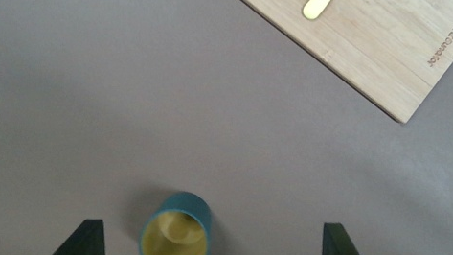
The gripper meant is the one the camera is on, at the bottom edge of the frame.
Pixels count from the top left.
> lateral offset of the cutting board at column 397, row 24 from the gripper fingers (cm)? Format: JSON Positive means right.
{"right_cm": 23.0}
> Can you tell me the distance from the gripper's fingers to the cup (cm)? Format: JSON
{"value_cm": 38.4}
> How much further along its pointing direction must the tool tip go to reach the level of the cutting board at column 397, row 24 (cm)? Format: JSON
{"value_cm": 35.9}
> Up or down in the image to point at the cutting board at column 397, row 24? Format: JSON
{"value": "up"}
